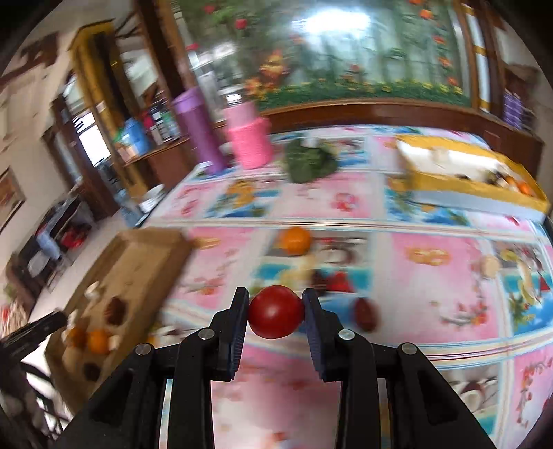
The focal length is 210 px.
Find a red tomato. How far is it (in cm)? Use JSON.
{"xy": [277, 311], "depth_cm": 10.4}
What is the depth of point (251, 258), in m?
0.250
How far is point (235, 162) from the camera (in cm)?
50.8
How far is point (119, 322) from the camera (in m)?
0.212
